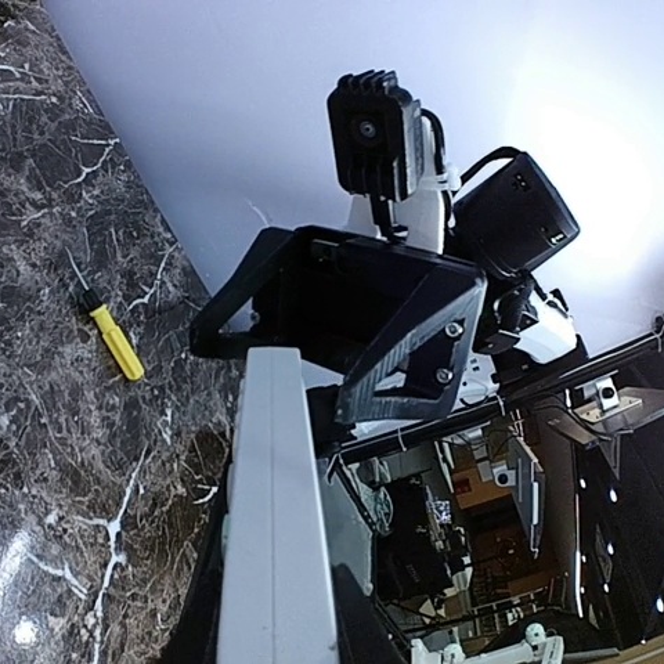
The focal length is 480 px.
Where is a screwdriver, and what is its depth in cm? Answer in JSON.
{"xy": [115, 338], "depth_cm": 44.4}
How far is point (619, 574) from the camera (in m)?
3.854
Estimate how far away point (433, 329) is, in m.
0.170
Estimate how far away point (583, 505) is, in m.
4.676
